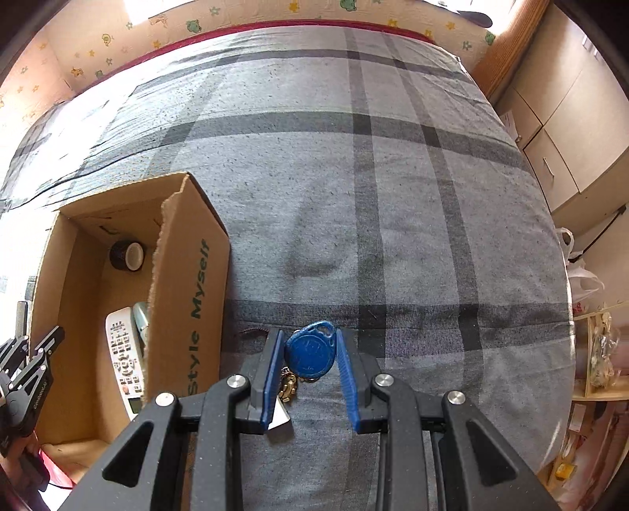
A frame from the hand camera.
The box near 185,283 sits 0.158 m from the camera.
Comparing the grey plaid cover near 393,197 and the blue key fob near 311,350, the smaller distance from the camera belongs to the blue key fob.
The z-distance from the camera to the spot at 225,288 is 0.240 m.
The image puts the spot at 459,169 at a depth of 0.289 m.
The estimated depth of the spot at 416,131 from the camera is 0.312 m.
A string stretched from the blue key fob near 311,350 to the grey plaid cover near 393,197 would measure 0.227 m.
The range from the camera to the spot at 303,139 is 0.304 m.
